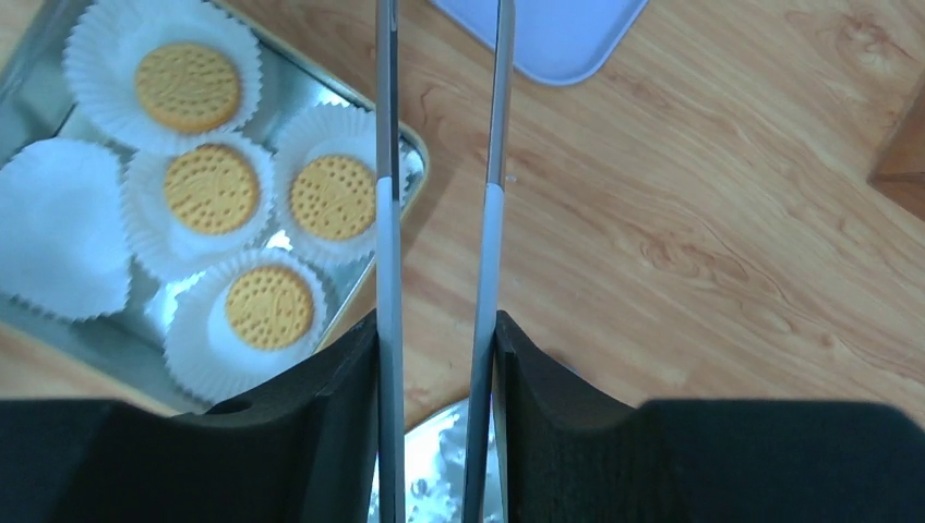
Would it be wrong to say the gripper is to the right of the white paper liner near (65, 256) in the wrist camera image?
no
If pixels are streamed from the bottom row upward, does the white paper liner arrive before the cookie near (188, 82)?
yes
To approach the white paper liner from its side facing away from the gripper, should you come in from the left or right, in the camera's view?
left
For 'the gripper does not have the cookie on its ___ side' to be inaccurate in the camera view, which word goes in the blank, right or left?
left
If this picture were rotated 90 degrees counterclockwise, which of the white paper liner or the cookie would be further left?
the cookie
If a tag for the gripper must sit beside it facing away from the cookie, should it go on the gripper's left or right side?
right
